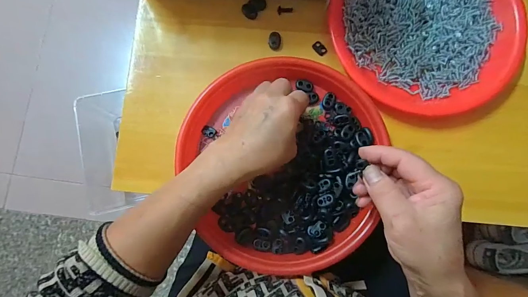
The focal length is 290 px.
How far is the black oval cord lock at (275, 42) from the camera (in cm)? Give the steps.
Edge pixels: (275, 31), (275, 51)
Real size ~ 2.4 cm
Size in pixels = 51 - 31 = 20 px
Depth = focal length * real size / size in pixels = 290 * 2.4 / 20 = 34.8 cm
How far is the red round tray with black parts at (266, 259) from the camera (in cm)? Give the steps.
Edge pixels: (281, 56), (281, 275)
Real size ~ 25.2 cm
Size in pixels = 275 - 56 = 219 px
Depth = focal length * real size / size in pixels = 290 * 25.2 / 219 = 33.4 cm
